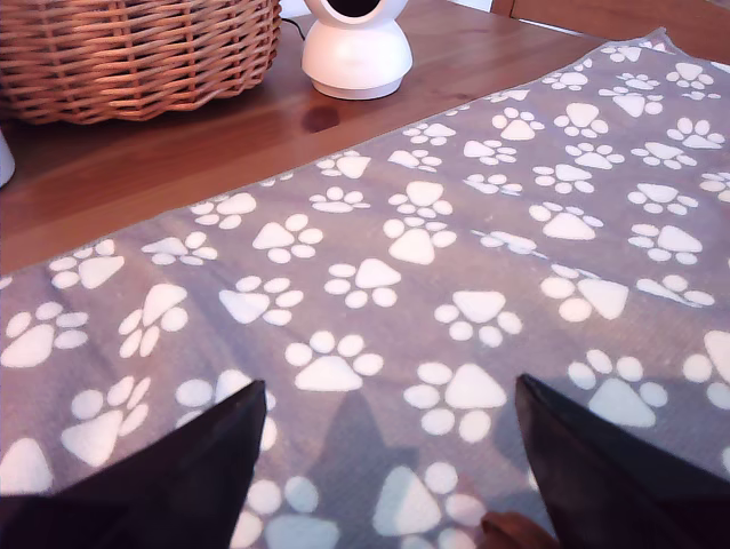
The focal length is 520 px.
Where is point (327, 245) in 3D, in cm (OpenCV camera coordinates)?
(-1.8, -1.4, 24.2)

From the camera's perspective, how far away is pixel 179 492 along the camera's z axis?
8.9 centimetres

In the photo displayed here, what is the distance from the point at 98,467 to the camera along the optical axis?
158mm

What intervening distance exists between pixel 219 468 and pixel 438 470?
0.078 m

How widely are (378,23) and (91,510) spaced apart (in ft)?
1.159

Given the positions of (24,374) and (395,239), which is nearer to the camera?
(24,374)

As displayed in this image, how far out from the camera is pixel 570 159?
0.308 meters

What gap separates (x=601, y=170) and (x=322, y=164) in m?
0.160

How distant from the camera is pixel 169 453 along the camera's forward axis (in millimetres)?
93

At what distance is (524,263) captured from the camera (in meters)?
0.222

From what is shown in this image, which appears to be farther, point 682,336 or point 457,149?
point 457,149

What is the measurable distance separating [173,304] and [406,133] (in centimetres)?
19.7

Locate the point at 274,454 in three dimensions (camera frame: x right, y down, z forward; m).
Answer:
(-0.028, 0.056, 0.161)

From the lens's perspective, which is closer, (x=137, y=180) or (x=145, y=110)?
(x=137, y=180)

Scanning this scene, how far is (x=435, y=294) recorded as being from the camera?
21.7 cm

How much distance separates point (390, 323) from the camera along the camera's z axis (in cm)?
20.5

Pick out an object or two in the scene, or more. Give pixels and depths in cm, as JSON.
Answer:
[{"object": "cloth", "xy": [455, 264], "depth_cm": 22.8}, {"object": "capsule", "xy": [514, 533], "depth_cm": 12.0}]

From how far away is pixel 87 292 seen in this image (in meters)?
0.217
